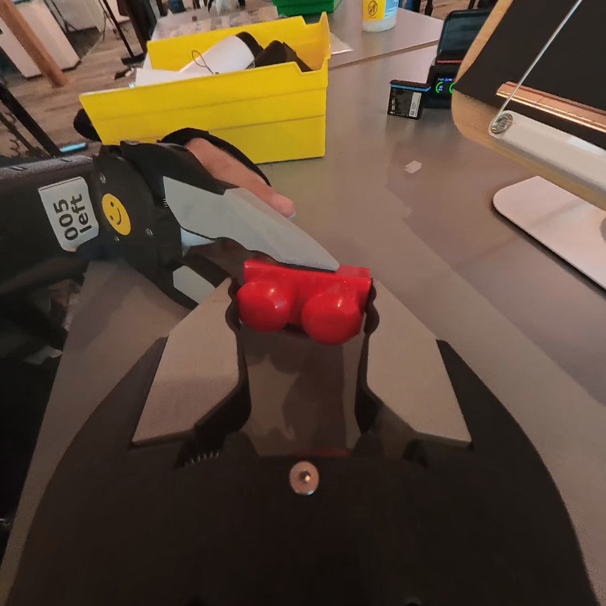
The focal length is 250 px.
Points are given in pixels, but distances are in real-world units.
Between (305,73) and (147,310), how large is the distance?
0.285 meters

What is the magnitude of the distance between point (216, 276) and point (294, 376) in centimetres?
8.9

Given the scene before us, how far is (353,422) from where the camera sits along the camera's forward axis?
0.539 ft

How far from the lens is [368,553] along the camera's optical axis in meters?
0.041

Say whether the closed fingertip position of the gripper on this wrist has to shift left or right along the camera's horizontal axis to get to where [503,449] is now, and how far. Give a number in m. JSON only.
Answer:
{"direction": "right", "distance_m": 0.047}

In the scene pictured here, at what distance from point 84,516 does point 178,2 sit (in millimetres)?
2408

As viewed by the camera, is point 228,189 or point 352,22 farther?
point 352,22

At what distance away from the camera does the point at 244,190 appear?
128 mm

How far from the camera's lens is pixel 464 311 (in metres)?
0.198

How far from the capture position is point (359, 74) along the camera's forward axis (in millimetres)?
497

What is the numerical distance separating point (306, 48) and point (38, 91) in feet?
18.722

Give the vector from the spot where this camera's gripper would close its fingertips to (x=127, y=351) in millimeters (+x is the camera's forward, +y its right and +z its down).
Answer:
(61, -147, 55)

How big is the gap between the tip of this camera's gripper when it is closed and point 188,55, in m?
0.483

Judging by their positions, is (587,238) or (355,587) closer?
(355,587)

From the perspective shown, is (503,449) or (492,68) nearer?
(503,449)

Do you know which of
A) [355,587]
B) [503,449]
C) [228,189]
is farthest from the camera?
[228,189]

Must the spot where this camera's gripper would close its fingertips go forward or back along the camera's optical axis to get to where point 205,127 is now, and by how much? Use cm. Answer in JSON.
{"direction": "forward", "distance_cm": 15.6}

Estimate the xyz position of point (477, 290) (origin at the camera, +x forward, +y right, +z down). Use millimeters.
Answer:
(206, 142, -10)

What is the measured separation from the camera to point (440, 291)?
210 mm

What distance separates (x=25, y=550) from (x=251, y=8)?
157.5 cm

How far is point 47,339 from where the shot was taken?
1.603 feet

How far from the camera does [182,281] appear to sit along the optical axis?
16.9cm

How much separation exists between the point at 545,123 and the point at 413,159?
0.173 m

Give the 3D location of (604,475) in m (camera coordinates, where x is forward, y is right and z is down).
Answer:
(0.136, 0.161, 0.092)

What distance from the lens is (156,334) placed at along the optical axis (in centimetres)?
21.9

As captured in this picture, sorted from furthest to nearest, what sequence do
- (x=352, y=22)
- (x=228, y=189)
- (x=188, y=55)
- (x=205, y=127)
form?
1. (x=352, y=22)
2. (x=188, y=55)
3. (x=205, y=127)
4. (x=228, y=189)

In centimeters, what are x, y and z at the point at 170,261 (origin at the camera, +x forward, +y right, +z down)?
(16.8, -8.7, -2.7)
